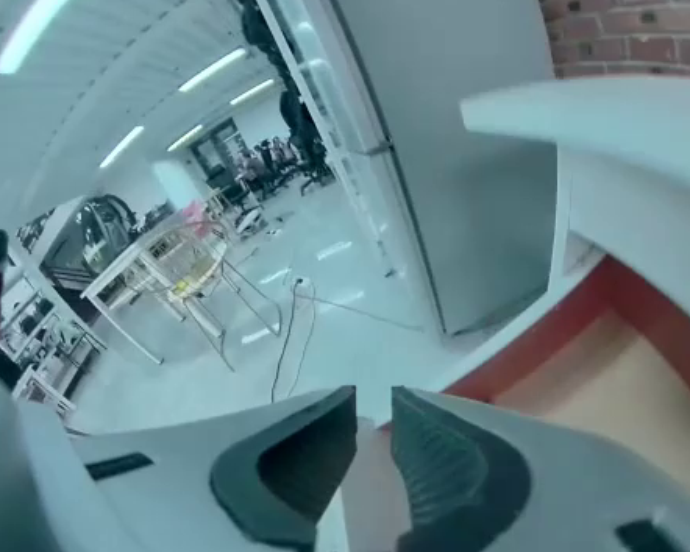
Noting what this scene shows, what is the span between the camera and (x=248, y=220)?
3.183 meters

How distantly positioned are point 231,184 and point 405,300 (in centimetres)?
422.7

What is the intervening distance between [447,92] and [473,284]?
1.733ft

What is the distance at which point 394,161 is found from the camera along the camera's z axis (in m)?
0.444

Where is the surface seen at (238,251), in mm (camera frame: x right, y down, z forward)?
(-1314, -290, 2798)

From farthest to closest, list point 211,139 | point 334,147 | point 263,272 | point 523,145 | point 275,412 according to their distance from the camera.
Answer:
point 211,139 > point 263,272 > point 334,147 > point 523,145 > point 275,412

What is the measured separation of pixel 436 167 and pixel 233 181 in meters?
4.582

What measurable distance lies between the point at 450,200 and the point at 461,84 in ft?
0.840

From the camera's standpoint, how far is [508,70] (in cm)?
33.8

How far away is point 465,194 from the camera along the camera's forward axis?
495 mm

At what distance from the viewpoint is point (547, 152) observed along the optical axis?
1.462 ft

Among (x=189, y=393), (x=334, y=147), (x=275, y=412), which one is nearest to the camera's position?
(x=275, y=412)

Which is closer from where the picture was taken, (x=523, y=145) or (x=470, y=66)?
(x=470, y=66)

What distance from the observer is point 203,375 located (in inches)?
51.09

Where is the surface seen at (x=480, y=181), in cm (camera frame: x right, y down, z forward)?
(31.8, -22.7, 48.1)

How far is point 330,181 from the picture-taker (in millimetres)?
3581

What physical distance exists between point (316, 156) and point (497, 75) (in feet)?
11.770

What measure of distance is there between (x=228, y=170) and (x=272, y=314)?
3.751 meters

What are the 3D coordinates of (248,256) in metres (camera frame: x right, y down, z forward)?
(-1.039, -0.207, 2.487)

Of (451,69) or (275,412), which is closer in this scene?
(275,412)

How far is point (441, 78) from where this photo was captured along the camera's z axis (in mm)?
354

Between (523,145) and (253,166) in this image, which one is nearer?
(523,145)

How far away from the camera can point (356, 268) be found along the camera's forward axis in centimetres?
143.4
